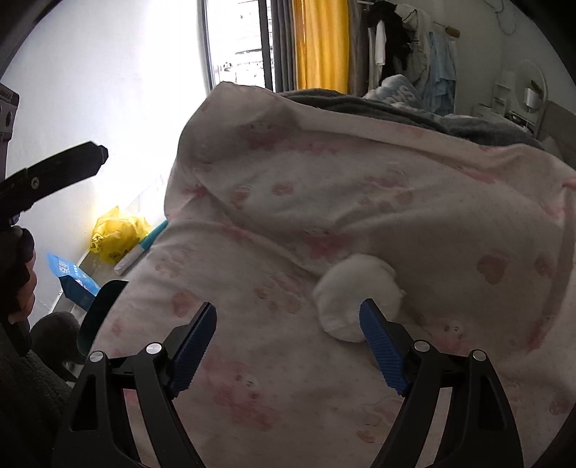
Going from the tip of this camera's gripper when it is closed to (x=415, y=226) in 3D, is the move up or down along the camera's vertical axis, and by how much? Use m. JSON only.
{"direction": "up", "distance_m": 0.050}

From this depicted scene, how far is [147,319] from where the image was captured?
18.2 centimetres

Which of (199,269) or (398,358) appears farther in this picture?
(199,269)

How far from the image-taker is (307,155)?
0.247 m

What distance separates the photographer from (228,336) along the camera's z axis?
0.580 feet

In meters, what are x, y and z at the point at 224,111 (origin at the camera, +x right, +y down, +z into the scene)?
(-0.094, -0.196, 0.278)

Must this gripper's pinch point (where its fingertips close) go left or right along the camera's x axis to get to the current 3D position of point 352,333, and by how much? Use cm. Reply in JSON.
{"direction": "right", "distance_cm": 5.3}

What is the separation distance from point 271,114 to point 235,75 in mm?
2605

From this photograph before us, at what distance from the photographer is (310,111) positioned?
0.727 ft

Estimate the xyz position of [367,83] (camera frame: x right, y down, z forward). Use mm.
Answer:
(604, -1213, 1283)

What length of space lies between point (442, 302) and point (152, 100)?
5.791 ft

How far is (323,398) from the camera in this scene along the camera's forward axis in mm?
137

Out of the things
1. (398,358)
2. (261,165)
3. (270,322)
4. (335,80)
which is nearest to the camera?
(398,358)

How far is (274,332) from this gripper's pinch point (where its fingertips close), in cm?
6.9

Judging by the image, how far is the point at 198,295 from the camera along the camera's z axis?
0.678 ft

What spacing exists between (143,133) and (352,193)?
59.85 inches

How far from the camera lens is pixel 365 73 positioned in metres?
1.225

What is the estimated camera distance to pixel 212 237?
0.271 metres

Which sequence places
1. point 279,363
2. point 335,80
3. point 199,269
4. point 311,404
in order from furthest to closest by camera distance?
point 335,80, point 199,269, point 279,363, point 311,404

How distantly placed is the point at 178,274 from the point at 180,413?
150 mm

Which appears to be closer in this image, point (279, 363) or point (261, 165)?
point (279, 363)

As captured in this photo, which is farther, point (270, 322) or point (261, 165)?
point (261, 165)

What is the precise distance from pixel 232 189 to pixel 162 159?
1489mm

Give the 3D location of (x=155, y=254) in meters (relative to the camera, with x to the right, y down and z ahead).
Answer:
(-0.180, 0.015, 0.263)

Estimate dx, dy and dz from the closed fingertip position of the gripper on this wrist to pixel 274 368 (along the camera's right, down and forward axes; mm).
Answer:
(-12, 63, 28)

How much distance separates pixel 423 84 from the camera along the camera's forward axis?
121.0cm

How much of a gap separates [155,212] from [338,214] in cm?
130.2
